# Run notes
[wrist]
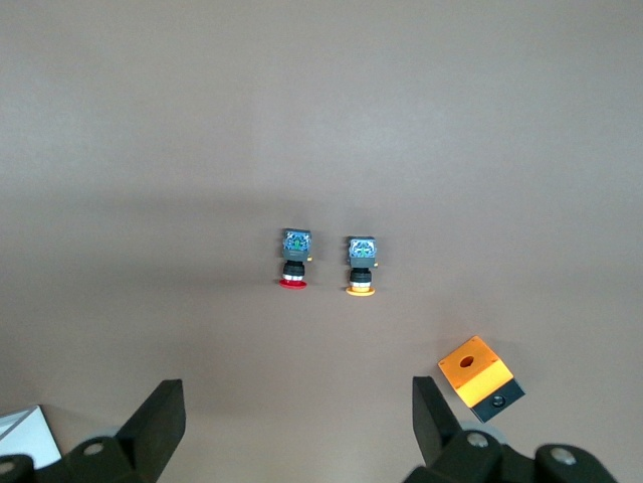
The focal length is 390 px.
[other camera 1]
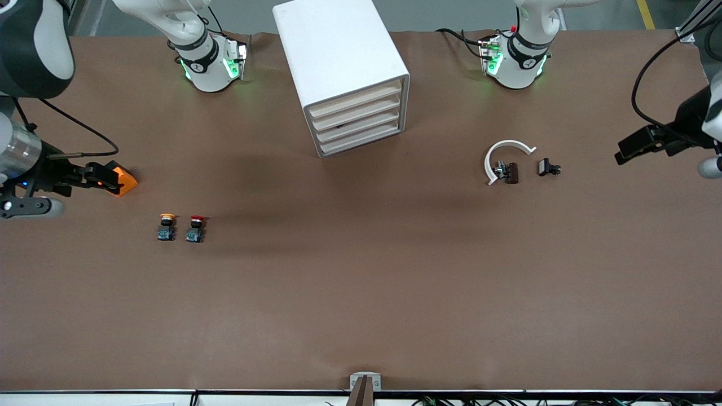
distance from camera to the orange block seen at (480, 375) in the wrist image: 498 millimeters
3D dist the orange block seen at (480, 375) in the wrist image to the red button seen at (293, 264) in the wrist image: 282 millimeters
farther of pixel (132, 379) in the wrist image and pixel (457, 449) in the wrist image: pixel (132, 379) in the wrist image
